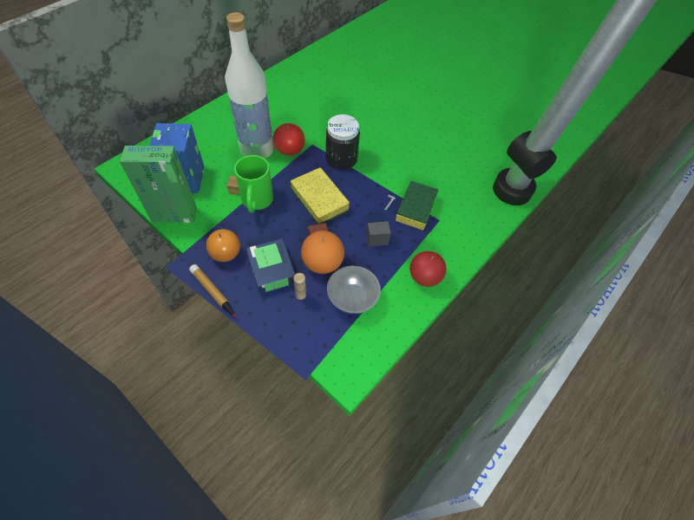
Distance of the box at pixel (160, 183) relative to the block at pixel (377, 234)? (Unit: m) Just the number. 0.406
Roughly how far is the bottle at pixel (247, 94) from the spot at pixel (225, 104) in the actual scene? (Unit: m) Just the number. 0.271
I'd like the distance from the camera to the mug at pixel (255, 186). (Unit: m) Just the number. 0.870
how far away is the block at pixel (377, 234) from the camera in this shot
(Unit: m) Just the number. 0.861
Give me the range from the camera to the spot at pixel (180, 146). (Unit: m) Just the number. 0.849
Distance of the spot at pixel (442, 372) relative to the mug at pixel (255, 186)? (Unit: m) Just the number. 1.068
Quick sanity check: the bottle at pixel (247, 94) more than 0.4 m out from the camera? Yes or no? yes
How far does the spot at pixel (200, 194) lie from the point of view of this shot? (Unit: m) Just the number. 0.945
